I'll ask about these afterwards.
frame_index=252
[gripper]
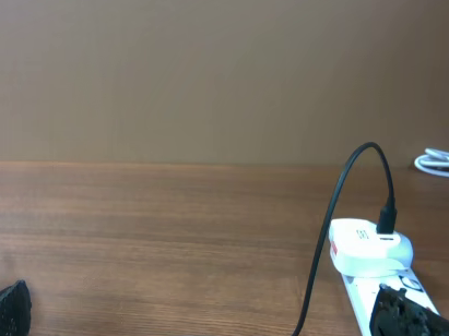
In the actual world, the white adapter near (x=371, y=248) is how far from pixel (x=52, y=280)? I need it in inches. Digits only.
12.7

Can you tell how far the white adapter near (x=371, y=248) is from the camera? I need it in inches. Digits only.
13.3

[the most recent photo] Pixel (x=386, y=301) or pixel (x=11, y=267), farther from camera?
pixel (x=11, y=267)

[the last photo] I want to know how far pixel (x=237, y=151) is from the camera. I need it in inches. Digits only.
25.2

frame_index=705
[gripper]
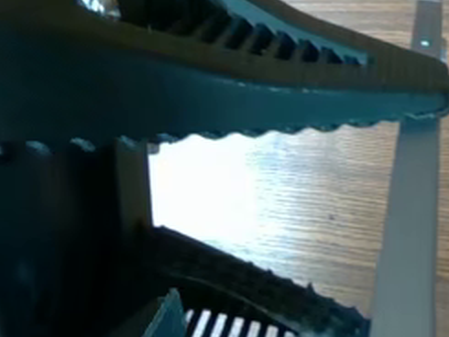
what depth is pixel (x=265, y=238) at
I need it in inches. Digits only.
15.2

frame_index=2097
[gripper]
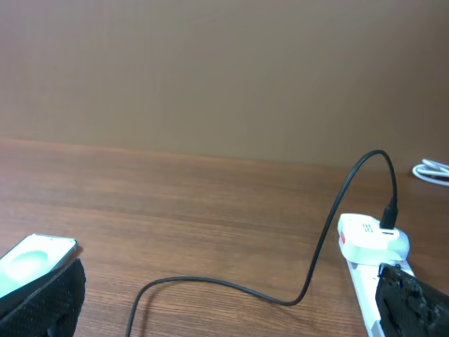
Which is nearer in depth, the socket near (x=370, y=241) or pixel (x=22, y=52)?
socket near (x=370, y=241)

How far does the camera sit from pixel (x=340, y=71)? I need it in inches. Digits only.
21.6

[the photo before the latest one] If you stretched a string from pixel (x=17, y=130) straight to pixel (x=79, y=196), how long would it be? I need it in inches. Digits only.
2.0

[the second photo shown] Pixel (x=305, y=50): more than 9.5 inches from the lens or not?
Nope.

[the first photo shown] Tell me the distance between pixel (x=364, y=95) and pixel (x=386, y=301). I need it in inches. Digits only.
21.9

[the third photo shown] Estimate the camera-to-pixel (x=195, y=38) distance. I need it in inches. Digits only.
21.8

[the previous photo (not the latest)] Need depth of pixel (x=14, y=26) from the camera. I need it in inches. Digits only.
3.6

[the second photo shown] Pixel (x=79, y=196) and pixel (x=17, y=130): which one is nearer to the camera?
pixel (x=17, y=130)

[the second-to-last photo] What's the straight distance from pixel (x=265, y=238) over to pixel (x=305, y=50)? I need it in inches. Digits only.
11.0

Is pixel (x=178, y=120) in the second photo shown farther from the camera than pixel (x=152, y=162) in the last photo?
Nope.

